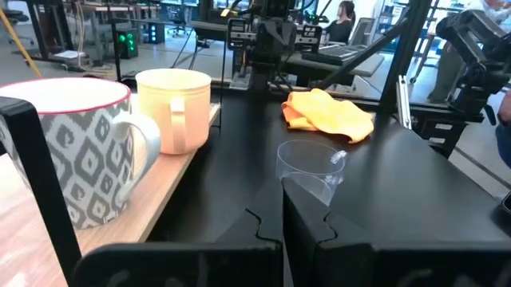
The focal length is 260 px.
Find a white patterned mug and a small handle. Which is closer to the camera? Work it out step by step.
White patterned mug: pixel (82, 104), depth ≈ 16.9 cm
Small handle: pixel (178, 123), depth ≈ 28.8 cm
Depths: 16.9 < 28.8
Closer to the camera: white patterned mug
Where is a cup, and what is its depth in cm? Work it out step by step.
Location: (174, 88)
Edges: (140, 111), (209, 111)
Size in pixels = 209 − 140 = 69 px
Physical size ≈ 8.0 cm
Distance = focal length × physical size / size in pixels = 260 × 8.0 / 69 = 30.1 cm
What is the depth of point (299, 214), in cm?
7.4
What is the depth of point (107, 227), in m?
0.213
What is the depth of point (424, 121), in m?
0.746
